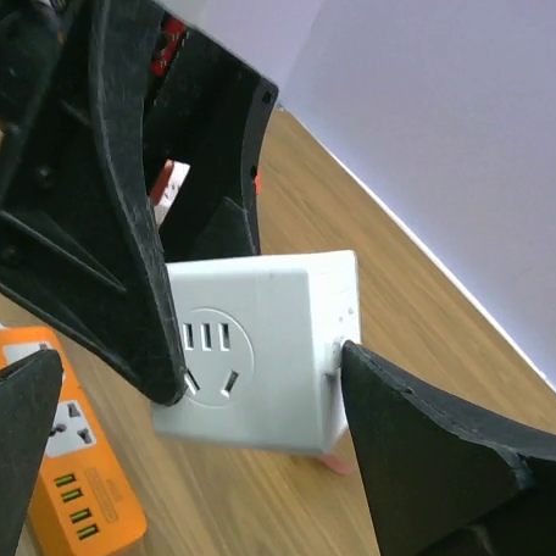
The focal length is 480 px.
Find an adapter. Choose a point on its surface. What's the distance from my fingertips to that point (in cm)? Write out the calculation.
Where the fingertips would meet: pixel (198, 358), depth ≈ 14.9 cm
Adapter: pixel (266, 322), depth ≈ 13.6 cm
Ahead = object depth − fingertip depth = 13.6 − 14.9 = -1.3 cm
Right of the fingertips ≈ 1.9 cm
Down from the fingertips ≈ -1.2 cm
Total distance = √(ahead² + right² + down²) = √((-1.3)² + 1.9² + (-1.2)²) = 2.6 cm
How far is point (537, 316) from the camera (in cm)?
58.8
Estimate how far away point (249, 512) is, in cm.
33.4
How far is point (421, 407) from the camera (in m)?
0.09
